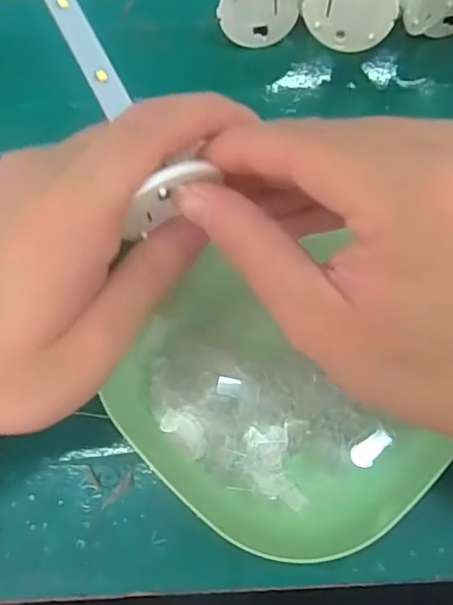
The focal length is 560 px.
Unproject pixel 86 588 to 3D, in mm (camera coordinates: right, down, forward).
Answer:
(-55, 113, 218)

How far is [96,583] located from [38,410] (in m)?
0.089

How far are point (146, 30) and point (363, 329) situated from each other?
0.223 metres

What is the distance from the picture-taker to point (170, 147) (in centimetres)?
16.6

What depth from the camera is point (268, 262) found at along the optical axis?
0.540ft

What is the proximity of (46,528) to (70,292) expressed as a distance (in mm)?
119

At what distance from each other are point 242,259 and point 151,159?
39 millimetres

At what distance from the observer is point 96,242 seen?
0.158 metres

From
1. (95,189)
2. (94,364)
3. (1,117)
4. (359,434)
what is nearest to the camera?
(95,189)

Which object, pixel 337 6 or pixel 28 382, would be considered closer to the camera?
pixel 28 382

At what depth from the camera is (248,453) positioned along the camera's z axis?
0.225 meters

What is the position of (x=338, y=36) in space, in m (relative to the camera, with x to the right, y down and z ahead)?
(0.049, -0.117, 0.246)

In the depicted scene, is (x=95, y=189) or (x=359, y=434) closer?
(x=95, y=189)

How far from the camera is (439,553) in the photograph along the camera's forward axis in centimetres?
21.7

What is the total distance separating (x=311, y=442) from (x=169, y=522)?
0.067 m

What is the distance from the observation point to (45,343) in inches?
6.40

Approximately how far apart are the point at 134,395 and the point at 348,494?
9.6cm

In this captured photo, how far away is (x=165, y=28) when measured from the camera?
0.975 feet

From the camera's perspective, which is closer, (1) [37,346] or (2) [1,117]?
(1) [37,346]

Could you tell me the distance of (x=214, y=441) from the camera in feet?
0.739

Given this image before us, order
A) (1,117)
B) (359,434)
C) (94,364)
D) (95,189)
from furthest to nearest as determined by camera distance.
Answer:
(1,117) > (359,434) > (94,364) > (95,189)

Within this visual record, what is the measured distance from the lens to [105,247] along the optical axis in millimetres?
162

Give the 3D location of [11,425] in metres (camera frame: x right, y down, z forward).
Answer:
(-0.068, 0.039, 0.179)
